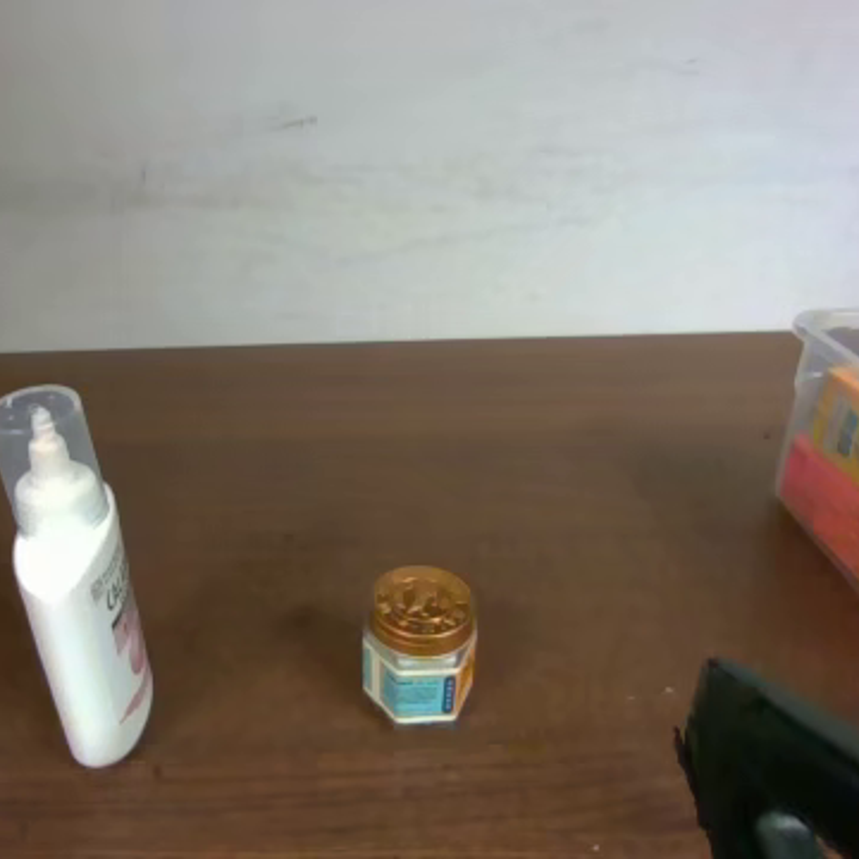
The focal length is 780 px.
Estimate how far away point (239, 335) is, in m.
0.626
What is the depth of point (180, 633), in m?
0.349
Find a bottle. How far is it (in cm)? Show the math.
Pixel: (70, 557)
Edges: (20, 587), (125, 564)
Size in the image = √((125 − 20)² + (587 − 564)²) = 107 px
Real size ≈ 3.3 cm
Depth = focal length × real size / size in the image = 780 × 3.3 / 107 = 24.1 cm
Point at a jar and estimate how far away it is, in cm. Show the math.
Pixel: (421, 631)
Edges: (419, 566), (419, 721)
Size in the image = 721 − 566 = 155 px
Real size ≈ 5.9 cm
Depth = focal length × real size / size in the image = 780 × 5.9 / 155 = 29.7 cm
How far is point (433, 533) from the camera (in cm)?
40.7
